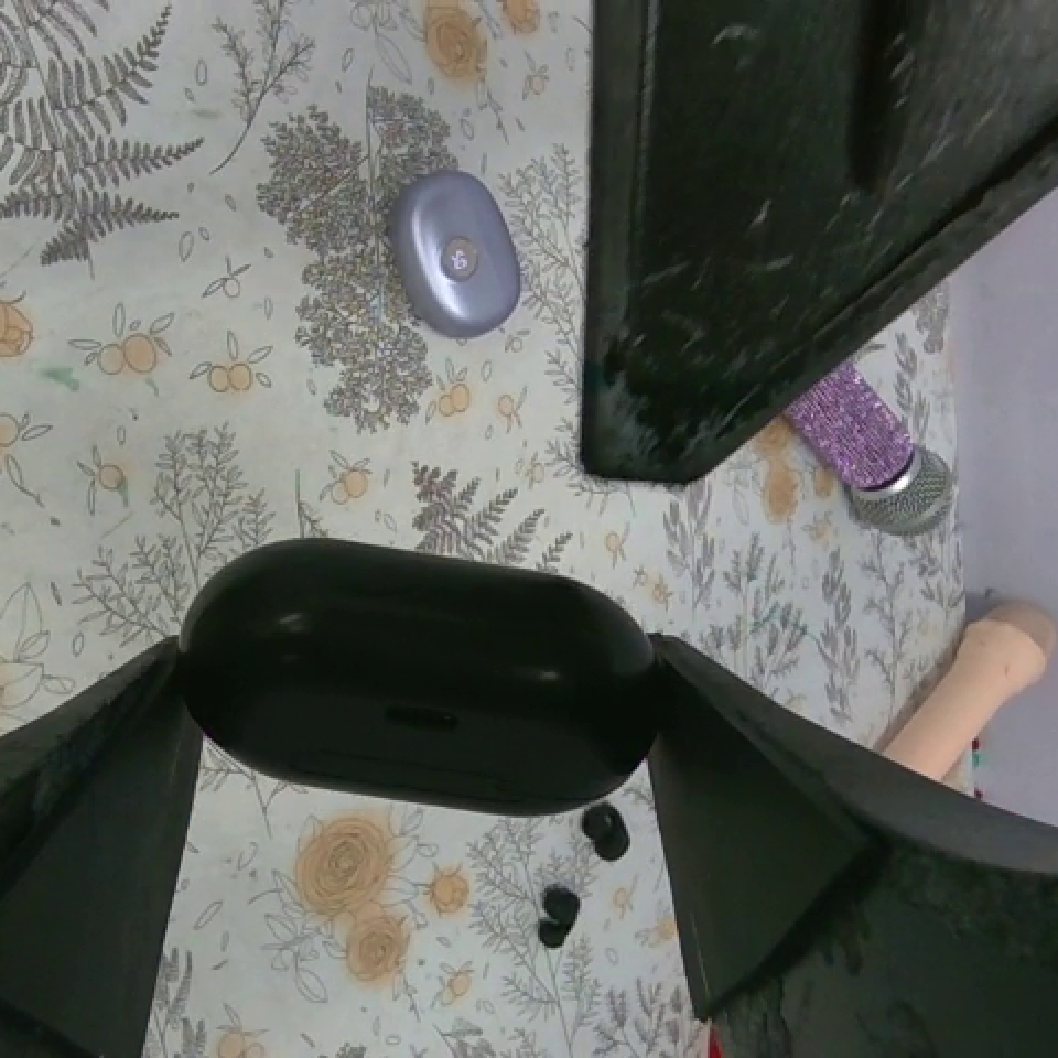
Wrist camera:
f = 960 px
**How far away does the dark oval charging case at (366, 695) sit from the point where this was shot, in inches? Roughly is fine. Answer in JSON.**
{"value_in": 5}

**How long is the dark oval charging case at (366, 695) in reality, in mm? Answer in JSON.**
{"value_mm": 63}

